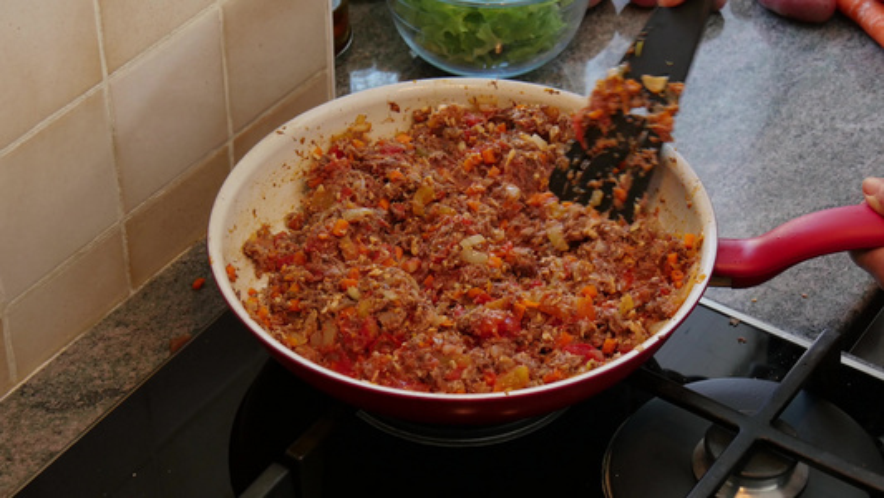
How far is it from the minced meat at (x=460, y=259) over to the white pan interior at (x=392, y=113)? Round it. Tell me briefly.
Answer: About 13 cm.
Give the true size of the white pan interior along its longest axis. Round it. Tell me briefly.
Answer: It measures roughly 27 cm.
